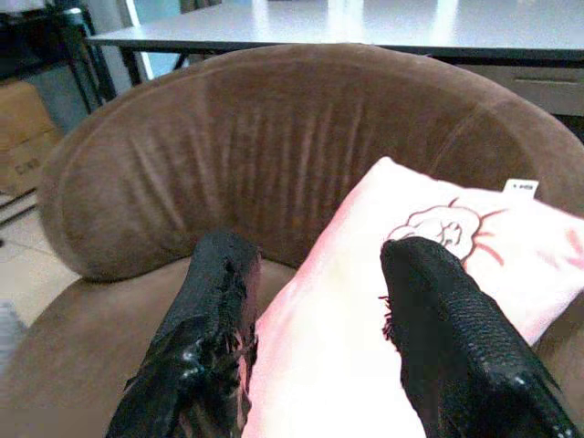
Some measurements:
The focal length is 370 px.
### Which has the larger distance to the camera, the point at (538, 265) or the point at (487, 159)?
the point at (487, 159)

### Let me know whether the point at (338, 413) is farther from the camera than 0.15 m. Answer yes or no.
yes

### Which is the closer of the two, the point at (513, 118) or the point at (570, 228)?
the point at (570, 228)

### Would you say the point at (312, 328) lies more than 0.2 m from where the camera is? Answer yes or no.
yes

### What distance separates the point at (432, 208) from the camera?
approx. 0.351 m

### Judging from the image, how far is the point at (432, 208) from the point at (513, 118)?
approx. 0.201 m

### What's the distance between the point at (338, 413) and the point at (538, 265)?
approx. 0.194 m

